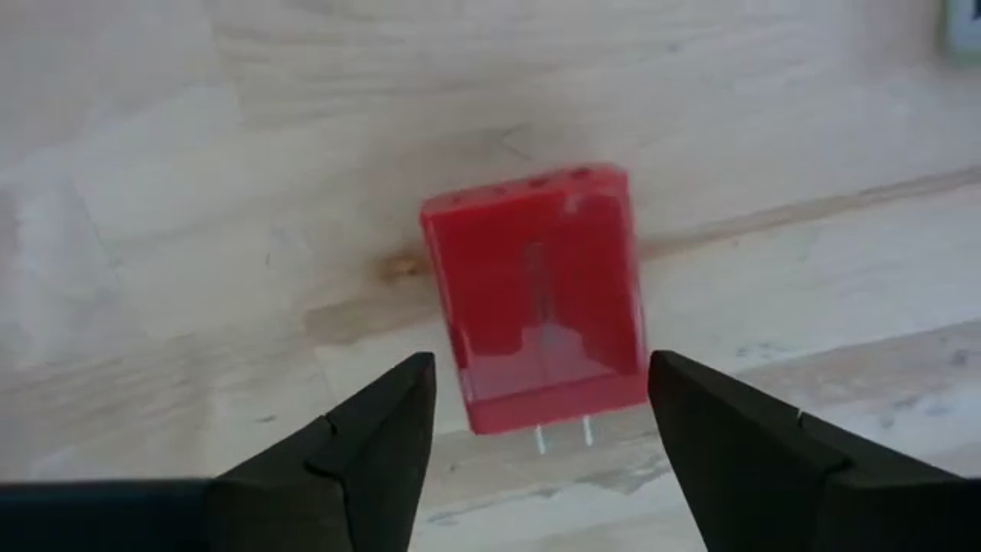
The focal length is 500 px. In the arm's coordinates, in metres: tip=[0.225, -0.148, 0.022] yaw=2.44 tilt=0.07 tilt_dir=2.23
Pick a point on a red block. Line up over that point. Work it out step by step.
Red block: pixel (529, 238)
Going straight down, the gripper lands at: (533, 341)
Error right in the image ≈ -0.001 m
Error up in the image ≈ 0.026 m
Image right, in the arm's axes = (cos(yaw), sin(yaw)) = (cos(2.44), sin(2.44)) = (-0.764, 0.645)
Image up, in the arm's axes = (-sin(yaw), cos(yaw)) = (-0.645, -0.764)
Move = error right * image right + error up * image up = -0.001 * (-0.764, 0.645) + 0.026 * (-0.645, -0.764) = (-0.016, -0.021) m
Target = tip + move = (0.225, -0.148) + (-0.016, -0.021) = (0.209, -0.169) m
Length of the move = sqrt((-0.016)^2 + (-0.021)^2) = 0.026 m
Lined up already (within 0.02 m)? 0.026 >= 0.02, so no
